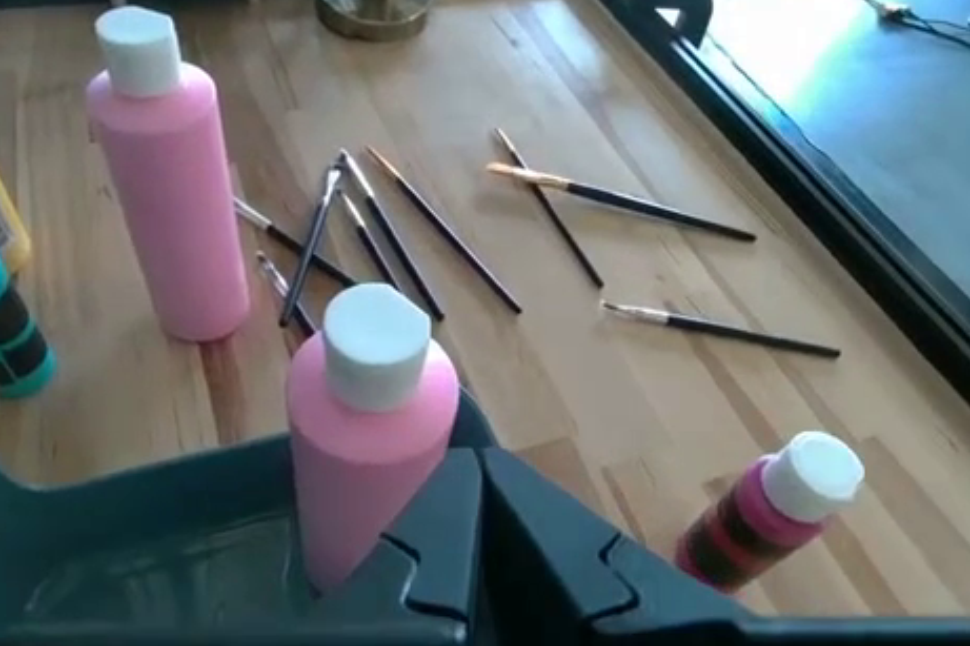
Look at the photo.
### If a strip of tape covers one side edge of the picture far enough to hide the white cap at pixel [375, 325] but not the tall pink bottle at pixel [154, 93], which edge is it on: right or left?
right

### Poking the tall pink bottle at pixel [154, 93] so it moves toward the image's vertical centre line: right or left side?
left

### If your eyes travel up the frame, which of the tall pink bottle at pixel [154, 93] or the white cap at pixel [375, 325] is the final one they meet?
the tall pink bottle

